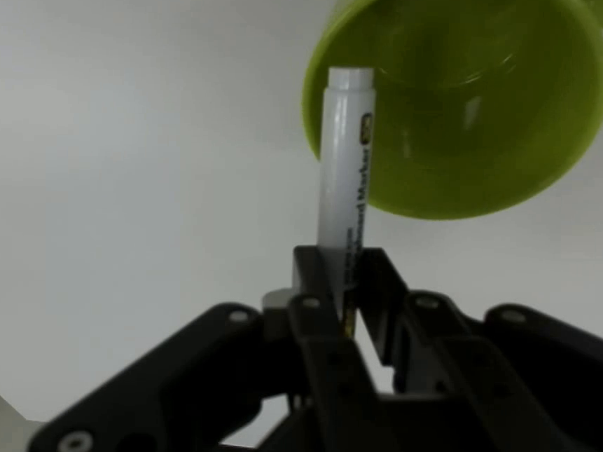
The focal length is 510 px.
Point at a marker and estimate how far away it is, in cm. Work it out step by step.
Location: (348, 108)
Edge pixels: (320, 199), (366, 202)
Apparent span = √((366 − 320)² + (202 − 199)²) = 46 px
True span ≈ 1.4 cm
Depth = focal length × true span ÷ apparent span = 510 × 1.4 ÷ 46 = 15.5 cm
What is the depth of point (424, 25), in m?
0.227
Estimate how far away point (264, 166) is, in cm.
31.1
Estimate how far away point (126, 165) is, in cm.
34.0
